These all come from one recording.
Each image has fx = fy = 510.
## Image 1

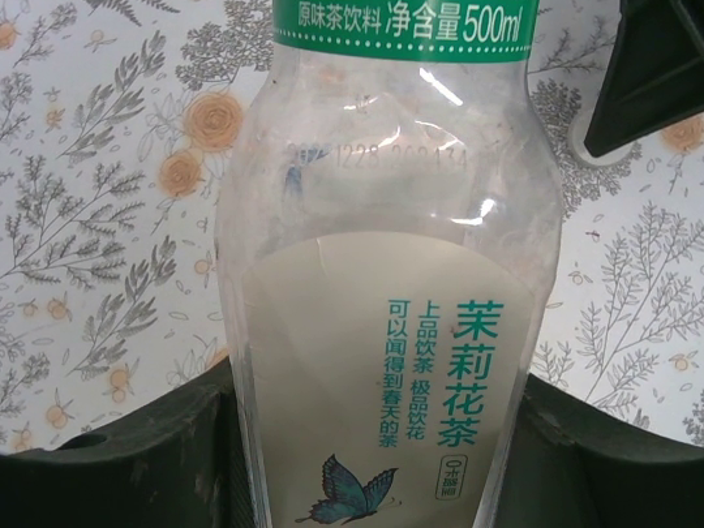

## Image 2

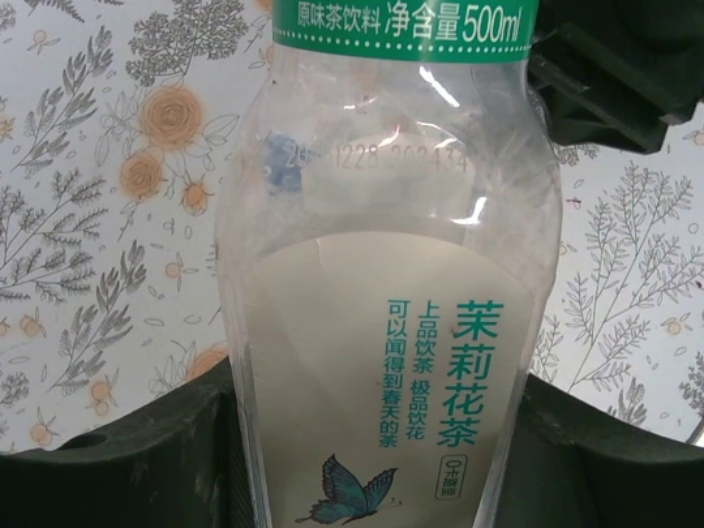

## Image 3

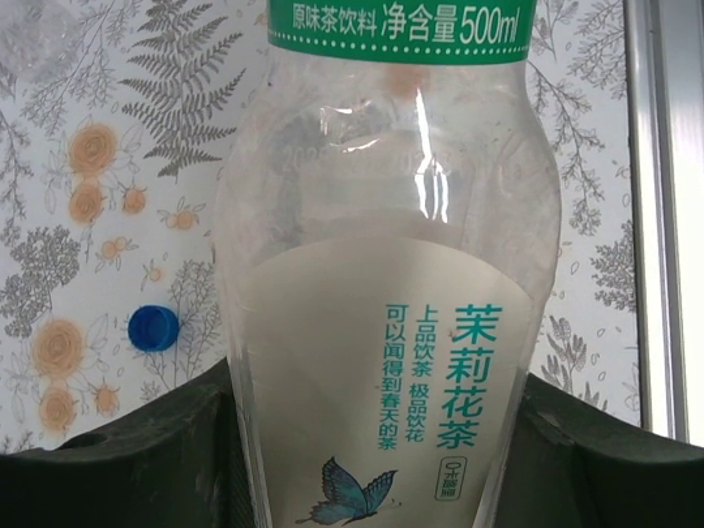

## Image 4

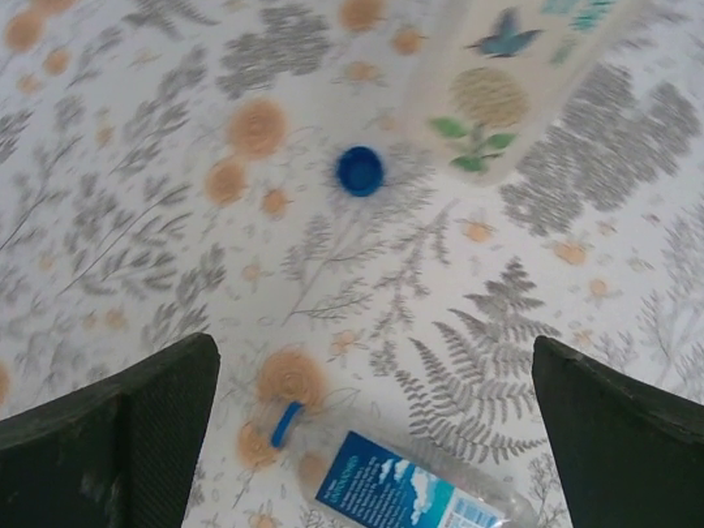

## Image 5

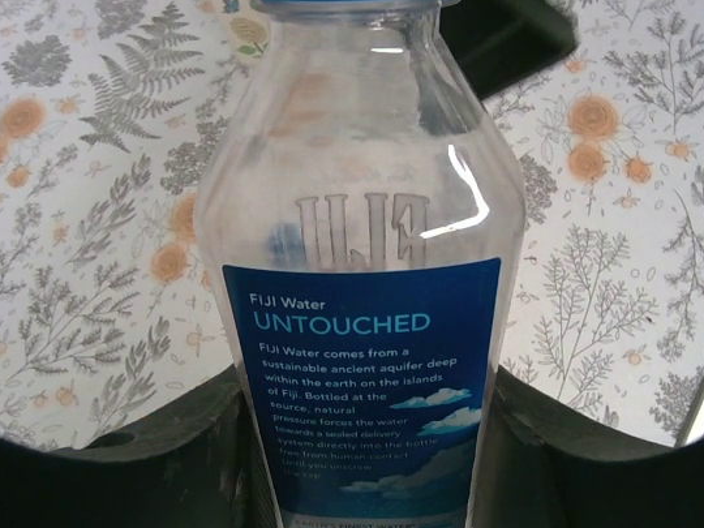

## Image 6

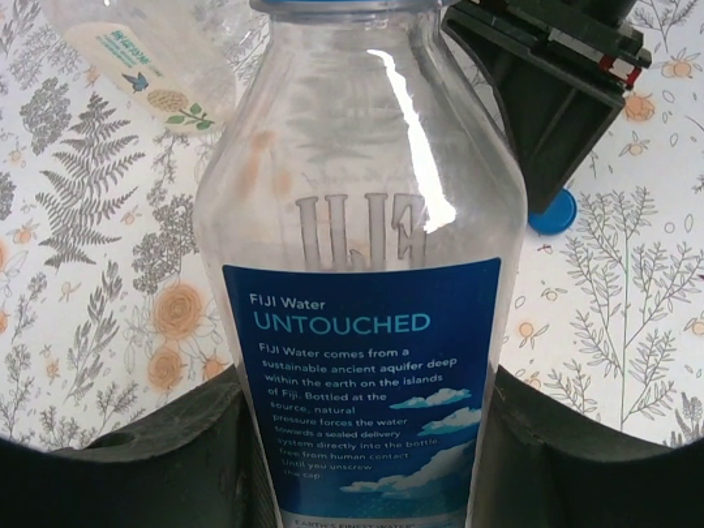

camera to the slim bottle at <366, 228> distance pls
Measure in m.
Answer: 0.070 m.
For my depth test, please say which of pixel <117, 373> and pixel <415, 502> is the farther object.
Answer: Pixel <117, 373> is the farther one.
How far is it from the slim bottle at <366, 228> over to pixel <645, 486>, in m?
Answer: 0.043 m or so.
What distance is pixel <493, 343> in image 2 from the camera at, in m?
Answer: The depth is 0.076 m.
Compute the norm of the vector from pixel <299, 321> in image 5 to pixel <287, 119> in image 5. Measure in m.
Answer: Just about 0.029 m.
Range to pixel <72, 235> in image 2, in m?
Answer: Looks like 0.334 m.
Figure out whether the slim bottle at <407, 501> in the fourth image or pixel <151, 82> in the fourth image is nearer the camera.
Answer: It looks like the slim bottle at <407, 501> in the fourth image is nearer.
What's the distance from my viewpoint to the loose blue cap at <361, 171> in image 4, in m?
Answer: I'd say 0.329 m.
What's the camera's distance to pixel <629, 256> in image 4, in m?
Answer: I'd estimate 0.305 m.
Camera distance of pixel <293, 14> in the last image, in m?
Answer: 0.070 m, roughly.
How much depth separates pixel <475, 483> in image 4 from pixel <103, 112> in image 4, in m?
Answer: Pixel <103, 112> in image 4 is farther by 0.068 m.
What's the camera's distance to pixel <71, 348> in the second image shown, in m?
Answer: I'd estimate 0.329 m.
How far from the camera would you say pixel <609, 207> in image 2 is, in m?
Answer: I'd say 0.310 m.
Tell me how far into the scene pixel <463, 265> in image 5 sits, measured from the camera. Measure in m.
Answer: 0.073 m, roughly.
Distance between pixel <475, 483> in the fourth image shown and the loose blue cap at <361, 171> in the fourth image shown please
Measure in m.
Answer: Close to 0.206 m.
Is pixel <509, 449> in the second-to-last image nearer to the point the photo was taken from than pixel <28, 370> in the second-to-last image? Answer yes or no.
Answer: yes
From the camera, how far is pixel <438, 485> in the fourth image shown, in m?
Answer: 0.256 m or so.
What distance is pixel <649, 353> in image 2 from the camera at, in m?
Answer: I'd estimate 0.303 m.
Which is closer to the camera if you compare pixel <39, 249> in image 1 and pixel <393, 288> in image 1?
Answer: I'd say pixel <393, 288> in image 1.
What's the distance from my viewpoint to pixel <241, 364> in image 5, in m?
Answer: It's about 0.086 m away.
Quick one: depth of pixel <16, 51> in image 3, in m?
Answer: About 0.409 m from the camera.
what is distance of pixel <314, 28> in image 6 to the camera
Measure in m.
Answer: That's 0.070 m.
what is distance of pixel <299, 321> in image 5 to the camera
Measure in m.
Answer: Estimated at 0.075 m.
